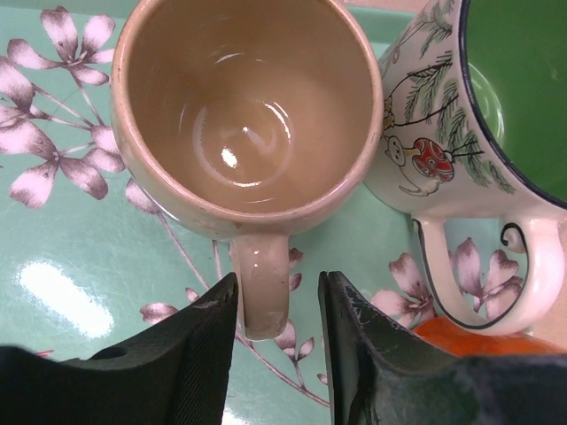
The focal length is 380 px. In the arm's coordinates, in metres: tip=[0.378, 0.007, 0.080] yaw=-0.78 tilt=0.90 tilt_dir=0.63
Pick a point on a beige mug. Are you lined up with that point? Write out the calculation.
Beige mug: pixel (247, 88)
Spot straight below the gripper: (287, 280)
Offset right in the picture ≈ -0.016 m
Offset up in the picture ≈ 0.080 m
Picture right, in the arm's axes = (cos(yaw), sin(yaw)) = (cos(-0.78), sin(-0.78)) = (0.711, -0.703)
Picture up, in the arm's axes = (-sin(yaw), cos(yaw)) = (0.703, 0.711)
Move = offset right × picture right + offset up × picture up = -0.016 × (0.711, -0.703) + 0.080 × (0.703, 0.711) = (0.045, 0.068) m
New position = tip + move = (0.378, 0.007) + (0.045, 0.068) = (0.423, 0.075) m
Distance to move = √(0.045² + 0.068²) = 0.082 m
Lined up (within 0.02 m)? 0.082 ≥ 0.02, so no
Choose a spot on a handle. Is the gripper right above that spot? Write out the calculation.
Handle: pixel (258, 250)
Spot straight below the gripper: (287, 280)
Offset right in the picture ≈ -0.014 m
Offset up in the picture ≈ 0.013 m
Picture right, in the arm's axes = (cos(yaw), sin(yaw)) = (cos(-0.78), sin(-0.78)) = (0.711, -0.703)
Picture up, in the arm's axes = (-sin(yaw), cos(yaw)) = (0.703, 0.711)
Move = offset right × picture right + offset up × picture up = -0.014 × (0.711, -0.703) + 0.013 × (0.703, 0.711) = (-0.001, 0.019) m
New position = tip + move = (0.378, 0.007) + (-0.001, 0.019) = (0.377, 0.026) m
Distance to move = √((-0.001)² + 0.019²) = 0.019 m
Lined up (within 0.02 m)? 0.019 < 0.02, so yes
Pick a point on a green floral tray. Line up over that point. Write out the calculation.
Green floral tray: pixel (62, 266)
Spot straight below the gripper: (287, 280)
Offset right in the picture ≈ -0.103 m
Offset up in the picture ≈ 0.001 m
Picture right, in the arm's axes = (cos(yaw), sin(yaw)) = (cos(-0.78), sin(-0.78)) = (0.711, -0.703)
Picture up, in the arm's axes = (-sin(yaw), cos(yaw)) = (0.703, 0.711)
Move = offset right × picture right + offset up × picture up = -0.103 × (0.711, -0.703) + 0.001 × (0.703, 0.711) = (-0.073, 0.073) m
New position = tip + move = (0.378, 0.007) + (-0.073, 0.073) = (0.305, 0.080) m
Distance to move = √((-0.073)² + 0.073²) = 0.103 m
Already lined up (within 0.02 m)? 0.103 ≥ 0.02, so no
